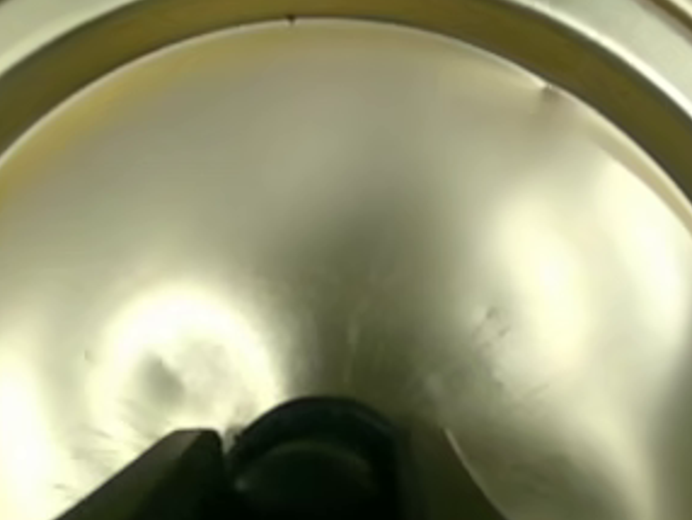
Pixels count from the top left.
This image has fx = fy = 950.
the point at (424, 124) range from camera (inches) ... 6.1
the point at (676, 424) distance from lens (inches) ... 5.8
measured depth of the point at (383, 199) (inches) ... 6.1
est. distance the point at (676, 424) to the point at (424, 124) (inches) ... 2.5
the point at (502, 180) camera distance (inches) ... 6.0
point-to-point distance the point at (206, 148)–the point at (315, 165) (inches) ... 0.7
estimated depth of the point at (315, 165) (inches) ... 6.1
